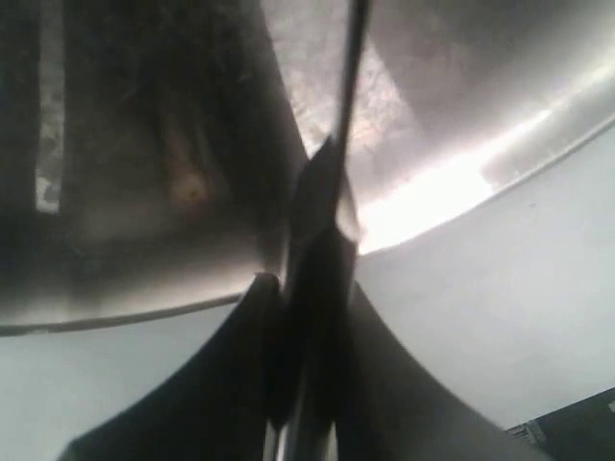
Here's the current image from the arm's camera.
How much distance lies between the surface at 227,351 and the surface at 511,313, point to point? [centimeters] 15 cm.
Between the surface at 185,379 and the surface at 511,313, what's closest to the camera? The surface at 185,379.
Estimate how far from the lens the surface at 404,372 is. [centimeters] 7 cm.
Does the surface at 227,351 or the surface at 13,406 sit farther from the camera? The surface at 13,406.
